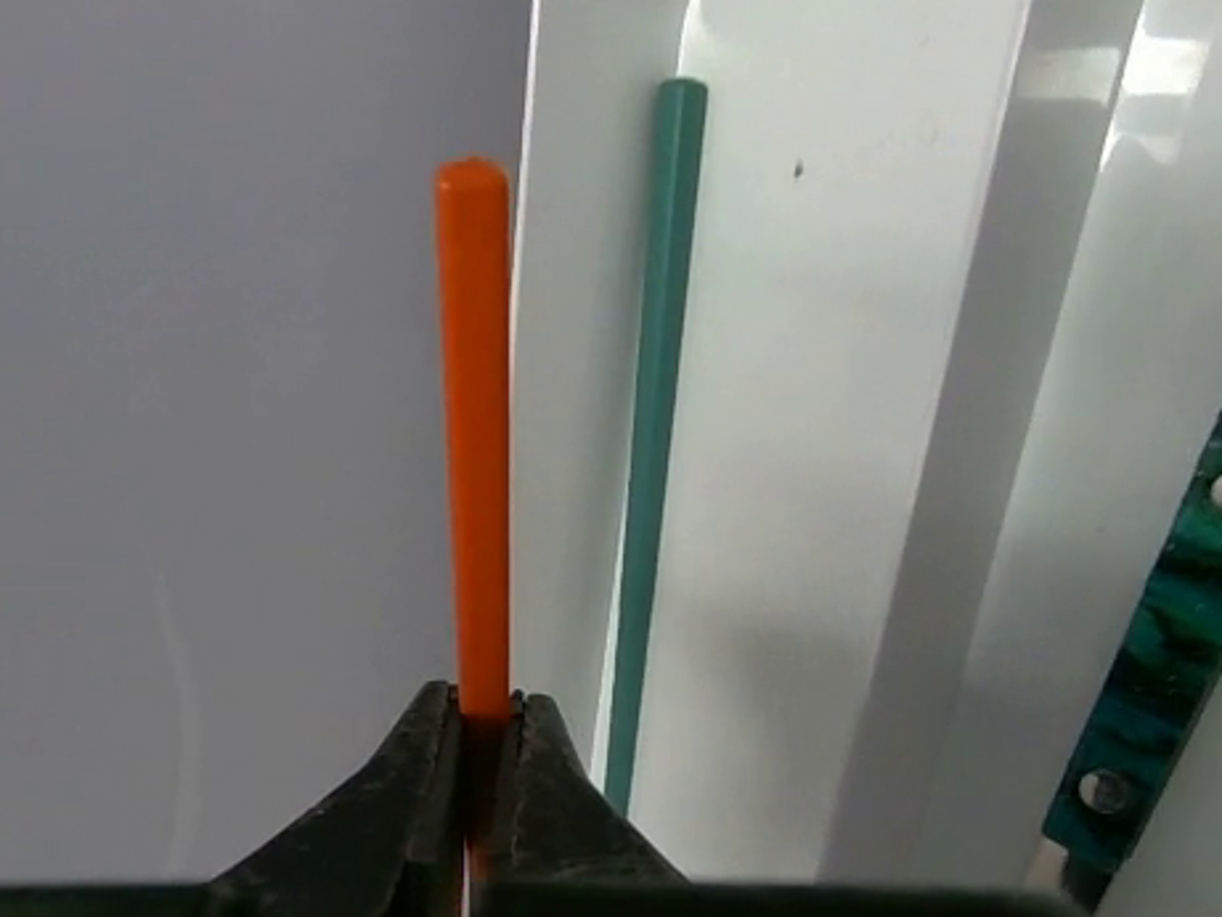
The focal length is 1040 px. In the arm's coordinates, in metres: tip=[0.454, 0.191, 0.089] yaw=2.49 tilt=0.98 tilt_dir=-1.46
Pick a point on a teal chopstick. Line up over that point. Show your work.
Teal chopstick: at (677, 115)
Where the gripper would land: (783, 620)
Offset right in the picture ≈ -0.021 m
Offset up in the picture ≈ 0.091 m
Picture right, in the arm's axes = (cos(yaw), sin(yaw)) = (cos(2.49), sin(2.49)) = (-0.795, 0.606)
Picture up, in the arm's axes = (-sin(yaw), cos(yaw)) = (-0.606, -0.795)
Move = offset right × picture right + offset up × picture up = -0.021 × (-0.795, 0.606) + 0.091 × (-0.606, -0.795) = (-0.038, -0.085) m
Goal = tip + move = (0.454, 0.191) + (-0.038, -0.085) = (0.416, 0.106) m
Length of the move = √((-0.038)² + (-0.085)²) = 0.093 m
Lined up to begin with (within 0.02 m)? 0.093 ≥ 0.02, so no
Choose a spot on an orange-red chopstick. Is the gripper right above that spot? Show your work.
Orange-red chopstick: at (473, 189)
Where the gripper would land: (783, 620)
Offset right in the picture ≈ 0.038 m (measured in the arm's xy plane; from this camera angle, the point appears left of the landing spot)
Offset up in the picture ≈ 0.063 m
Picture right, in the arm's axes = (cos(yaw), sin(yaw)) = (cos(2.49), sin(2.49)) = (-0.795, 0.606)
Picture up, in the arm's axes = (-sin(yaw), cos(yaw)) = (-0.606, -0.795)
Move = offset right × picture right + offset up × picture up = 0.038 × (-0.795, 0.606) + 0.063 × (-0.606, -0.795) = (-0.068, -0.027) m
Goal = tip + move = (0.454, 0.191) + (-0.068, -0.027) = (0.386, 0.164) m
Length of the move = √((-0.068)² + (-0.027)²) = 0.073 m
Lined up (within 0.02 m)? 0.073 ≥ 0.02, so no
